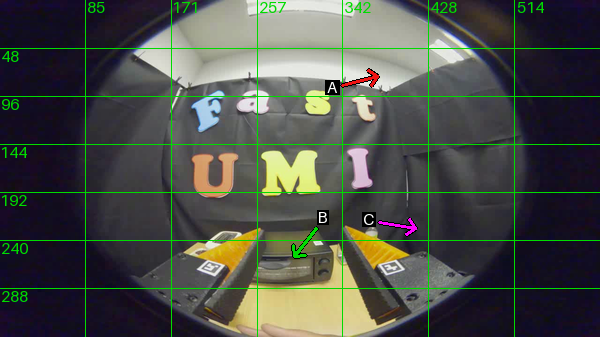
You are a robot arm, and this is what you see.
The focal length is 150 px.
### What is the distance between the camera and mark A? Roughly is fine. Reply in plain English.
1120 millimeters or so.

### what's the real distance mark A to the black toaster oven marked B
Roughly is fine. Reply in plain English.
Around 1790 millimeters, point to point.

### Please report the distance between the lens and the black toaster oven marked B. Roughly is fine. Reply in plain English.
About 383 millimeters from the camera.

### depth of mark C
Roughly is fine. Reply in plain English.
Maybe 806 millimeters.

